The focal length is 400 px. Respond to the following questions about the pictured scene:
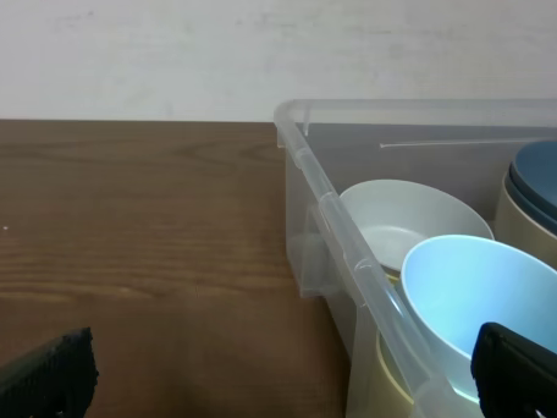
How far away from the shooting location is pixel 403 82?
600 millimetres

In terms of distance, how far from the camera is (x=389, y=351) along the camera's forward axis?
0.144 metres

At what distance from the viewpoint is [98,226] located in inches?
15.15

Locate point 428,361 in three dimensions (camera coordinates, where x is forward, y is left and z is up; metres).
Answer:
(0.135, -0.051, -0.052)

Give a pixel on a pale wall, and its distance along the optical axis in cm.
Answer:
(249,40), 54.6 cm

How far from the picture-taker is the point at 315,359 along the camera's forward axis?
28.2 cm

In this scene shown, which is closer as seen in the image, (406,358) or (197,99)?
(406,358)

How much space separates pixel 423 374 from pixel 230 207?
31.8 cm

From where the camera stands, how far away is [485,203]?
0.411 m

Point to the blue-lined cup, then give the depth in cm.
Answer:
[500,303], 18.8 cm

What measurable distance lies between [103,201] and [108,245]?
0.075m

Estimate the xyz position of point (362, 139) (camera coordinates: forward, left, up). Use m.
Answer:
(0.338, -0.071, 0.059)

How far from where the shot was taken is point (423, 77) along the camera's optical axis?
0.597 m

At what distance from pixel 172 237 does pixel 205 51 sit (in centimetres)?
29.9

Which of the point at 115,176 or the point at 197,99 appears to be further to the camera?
the point at 197,99

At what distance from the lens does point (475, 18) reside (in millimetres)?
556

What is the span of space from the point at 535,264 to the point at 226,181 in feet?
1.141

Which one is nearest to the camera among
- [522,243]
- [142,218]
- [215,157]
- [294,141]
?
[294,141]

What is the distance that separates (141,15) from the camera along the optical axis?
51.7 centimetres
